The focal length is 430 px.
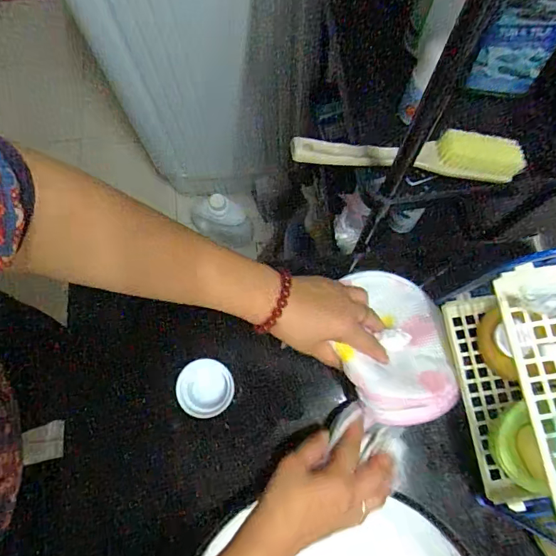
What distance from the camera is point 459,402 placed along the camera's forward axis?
466mm

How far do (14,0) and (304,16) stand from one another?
1.562 feet

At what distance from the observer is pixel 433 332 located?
48.7 centimetres

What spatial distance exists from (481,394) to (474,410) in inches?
0.73

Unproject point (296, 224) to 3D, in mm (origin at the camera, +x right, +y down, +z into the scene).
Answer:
(43, -127, 1023)

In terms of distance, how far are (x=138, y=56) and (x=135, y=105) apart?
14.3 centimetres

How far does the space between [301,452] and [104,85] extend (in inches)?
33.34

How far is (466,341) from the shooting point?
0.48 metres

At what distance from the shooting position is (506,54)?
0.40 metres

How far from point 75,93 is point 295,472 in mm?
898

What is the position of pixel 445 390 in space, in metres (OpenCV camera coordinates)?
(0.177, 0.118, 0.453)

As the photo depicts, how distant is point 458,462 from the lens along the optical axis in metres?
0.47

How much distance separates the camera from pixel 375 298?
494mm

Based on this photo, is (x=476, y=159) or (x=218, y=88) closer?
(x=476, y=159)

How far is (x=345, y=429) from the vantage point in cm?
43.2

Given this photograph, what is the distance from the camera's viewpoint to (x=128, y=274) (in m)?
0.35

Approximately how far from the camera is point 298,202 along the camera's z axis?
1.00 m

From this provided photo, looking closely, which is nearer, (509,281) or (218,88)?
(509,281)

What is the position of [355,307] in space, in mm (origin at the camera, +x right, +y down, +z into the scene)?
(79, 30, 439)

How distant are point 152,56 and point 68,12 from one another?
15.1cm

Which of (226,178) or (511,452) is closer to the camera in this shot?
(511,452)

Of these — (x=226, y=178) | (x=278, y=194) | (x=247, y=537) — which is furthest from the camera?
(x=226, y=178)

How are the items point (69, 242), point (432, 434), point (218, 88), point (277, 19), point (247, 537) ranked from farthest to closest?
point (218, 88), point (277, 19), point (432, 434), point (247, 537), point (69, 242)
